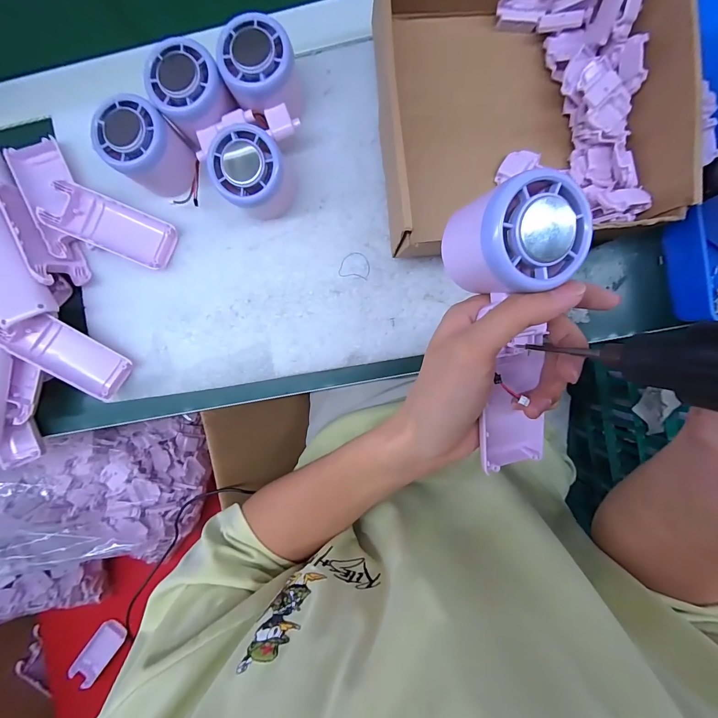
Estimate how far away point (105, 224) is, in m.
0.29
